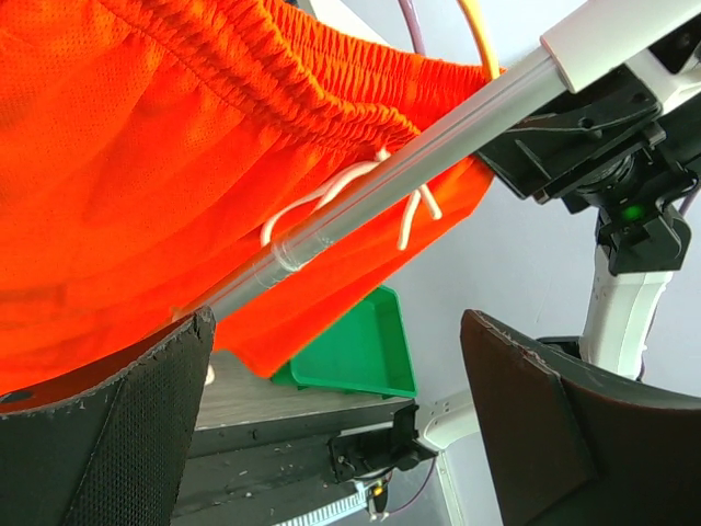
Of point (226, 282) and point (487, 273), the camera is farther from point (487, 273).
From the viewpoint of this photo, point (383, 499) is 76.9 centimeters away.
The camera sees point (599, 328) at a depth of 47.5 centimeters.
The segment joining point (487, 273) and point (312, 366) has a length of 49.7 centimeters.
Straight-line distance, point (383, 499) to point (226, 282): 65.6 centimeters.
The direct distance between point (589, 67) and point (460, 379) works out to 93.5 centimeters.
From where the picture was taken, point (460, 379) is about 101.5 centimeters away.
